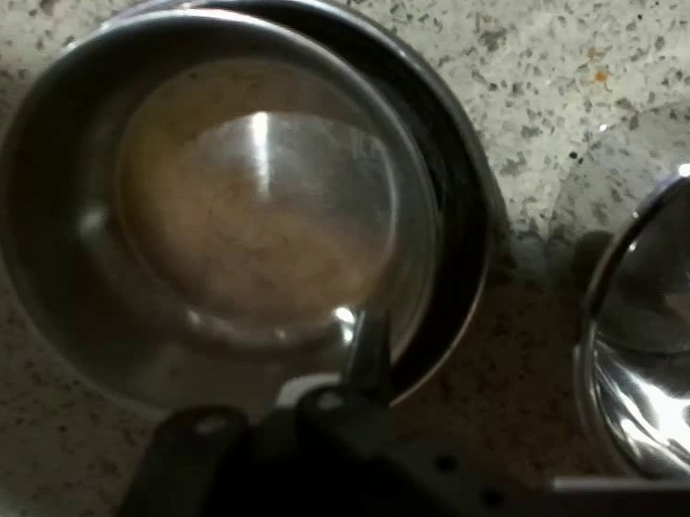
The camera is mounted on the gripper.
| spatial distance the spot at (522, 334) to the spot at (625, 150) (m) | 0.069 |
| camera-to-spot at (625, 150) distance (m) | 0.196 |
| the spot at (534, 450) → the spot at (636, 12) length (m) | 0.151 |
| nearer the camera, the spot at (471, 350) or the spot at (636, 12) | spot at (636, 12) |
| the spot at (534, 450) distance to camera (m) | 0.234 |
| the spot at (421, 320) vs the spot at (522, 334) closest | spot at (421, 320) |
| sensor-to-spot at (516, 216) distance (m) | 0.206 |
